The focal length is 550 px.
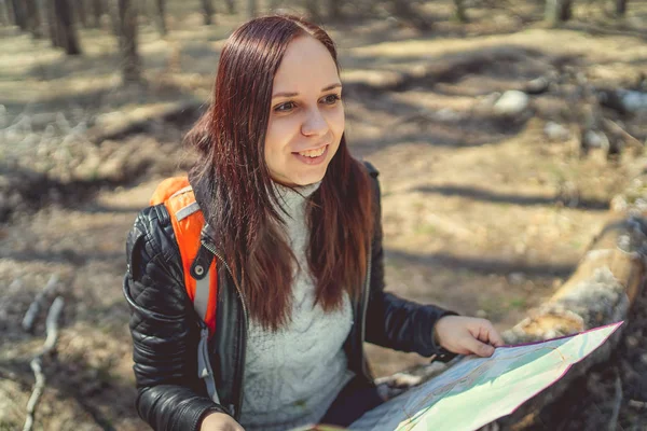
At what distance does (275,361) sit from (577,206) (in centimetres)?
369

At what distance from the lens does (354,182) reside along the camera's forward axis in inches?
67.0

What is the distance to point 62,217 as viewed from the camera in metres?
4.62

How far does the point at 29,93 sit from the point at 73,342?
6.38m

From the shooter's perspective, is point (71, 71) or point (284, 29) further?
point (71, 71)

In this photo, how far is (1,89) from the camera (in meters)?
8.48

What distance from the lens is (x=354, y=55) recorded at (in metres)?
9.33

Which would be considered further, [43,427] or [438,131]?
[438,131]

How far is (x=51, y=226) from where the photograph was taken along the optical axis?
4.46m

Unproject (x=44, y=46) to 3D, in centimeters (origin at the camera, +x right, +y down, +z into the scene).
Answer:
(-636, -385, 1255)

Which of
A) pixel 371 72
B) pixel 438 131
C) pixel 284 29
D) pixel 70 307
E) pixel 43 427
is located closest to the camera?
pixel 284 29

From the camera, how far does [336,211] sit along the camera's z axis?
1.67 metres

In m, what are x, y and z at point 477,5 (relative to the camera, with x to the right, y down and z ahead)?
(3.79, -5.17, 13.55)

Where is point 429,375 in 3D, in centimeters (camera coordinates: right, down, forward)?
(39, 59, 204)

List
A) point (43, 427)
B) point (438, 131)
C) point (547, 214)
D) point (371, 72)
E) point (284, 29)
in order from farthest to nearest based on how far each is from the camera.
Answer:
1. point (371, 72)
2. point (438, 131)
3. point (547, 214)
4. point (43, 427)
5. point (284, 29)

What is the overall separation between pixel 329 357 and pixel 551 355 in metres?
0.70

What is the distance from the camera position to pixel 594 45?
9188 millimetres

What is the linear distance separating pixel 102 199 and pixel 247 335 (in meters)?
3.85

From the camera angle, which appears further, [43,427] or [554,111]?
[554,111]

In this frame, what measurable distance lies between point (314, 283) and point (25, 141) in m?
5.18

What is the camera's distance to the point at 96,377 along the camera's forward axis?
2.74 metres

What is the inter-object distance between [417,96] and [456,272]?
399 centimetres

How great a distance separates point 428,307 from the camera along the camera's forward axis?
1.80 meters
